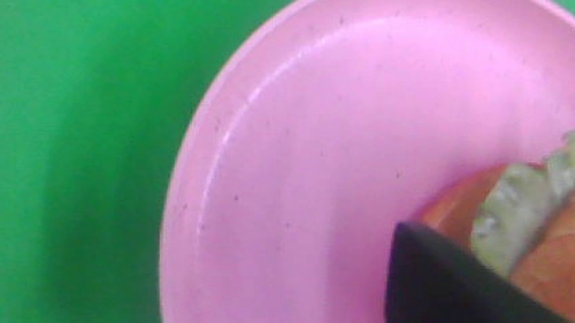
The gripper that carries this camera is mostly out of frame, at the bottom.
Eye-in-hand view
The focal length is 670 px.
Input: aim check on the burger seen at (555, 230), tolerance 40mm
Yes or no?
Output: No.
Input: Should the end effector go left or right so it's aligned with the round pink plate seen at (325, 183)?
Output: Right, judging by the image.
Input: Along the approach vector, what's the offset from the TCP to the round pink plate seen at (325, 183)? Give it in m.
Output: About 0.120m.
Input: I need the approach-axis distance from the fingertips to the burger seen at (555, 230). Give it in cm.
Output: Looks like 7.8cm.
